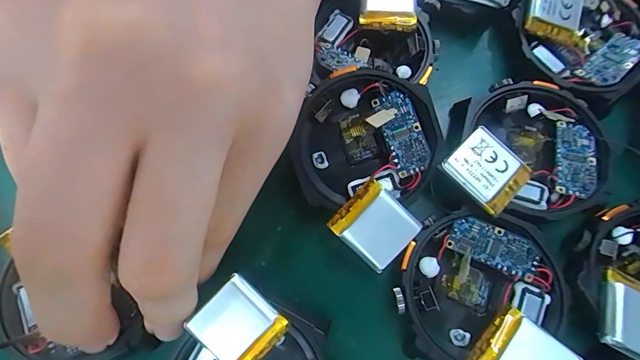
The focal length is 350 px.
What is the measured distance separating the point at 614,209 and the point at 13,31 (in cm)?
16.1

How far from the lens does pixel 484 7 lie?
0.133 metres

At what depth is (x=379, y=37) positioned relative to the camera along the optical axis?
13.2 centimetres

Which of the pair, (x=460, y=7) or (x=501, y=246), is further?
(x=460, y=7)

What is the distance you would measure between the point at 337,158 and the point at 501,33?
0.279 ft

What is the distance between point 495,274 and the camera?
114 mm

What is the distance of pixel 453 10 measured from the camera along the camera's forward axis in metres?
0.135

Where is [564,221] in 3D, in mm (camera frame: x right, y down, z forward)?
(79, 13, 112)

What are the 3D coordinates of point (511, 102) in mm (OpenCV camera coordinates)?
(67, -27, 122)

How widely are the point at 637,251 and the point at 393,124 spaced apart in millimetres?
89

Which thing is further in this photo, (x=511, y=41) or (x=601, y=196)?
(x=511, y=41)

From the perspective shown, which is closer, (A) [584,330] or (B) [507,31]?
(A) [584,330]

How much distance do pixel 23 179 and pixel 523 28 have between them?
0.517 ft

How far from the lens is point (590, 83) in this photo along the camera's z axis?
123 millimetres

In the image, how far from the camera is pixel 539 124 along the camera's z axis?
12.5 centimetres

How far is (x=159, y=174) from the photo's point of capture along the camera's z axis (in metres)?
0.071

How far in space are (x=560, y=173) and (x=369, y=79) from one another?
71 millimetres

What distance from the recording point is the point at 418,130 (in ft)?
0.374

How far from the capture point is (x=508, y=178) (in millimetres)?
109

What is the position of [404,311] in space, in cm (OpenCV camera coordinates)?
(2.6, 4.0, 10.5)

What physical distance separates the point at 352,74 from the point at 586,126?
0.276 ft
